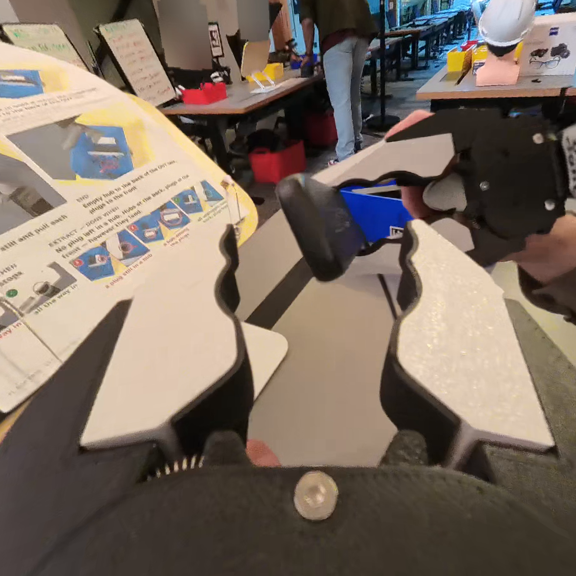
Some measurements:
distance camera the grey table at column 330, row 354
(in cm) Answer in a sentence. Relative to the camera, the grey table at column 330, row 354 sits at a depth of 45.9 centimetres.
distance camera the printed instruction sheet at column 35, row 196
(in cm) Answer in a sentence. Relative to the camera, the printed instruction sheet at column 35, row 196 sits at a depth of 31.3 centimetres.
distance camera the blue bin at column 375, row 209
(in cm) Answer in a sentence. Relative to the camera, the blue bin at column 375, row 209 sits at a depth of 56.9 centimetres.
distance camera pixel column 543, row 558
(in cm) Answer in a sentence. Relative to the camera, pixel column 543, row 558 sits at a depth of 4.4 centimetres.
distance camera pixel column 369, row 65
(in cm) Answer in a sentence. Relative to the camera, pixel column 369, row 65 sits at a depth of 418.5 centimetres.
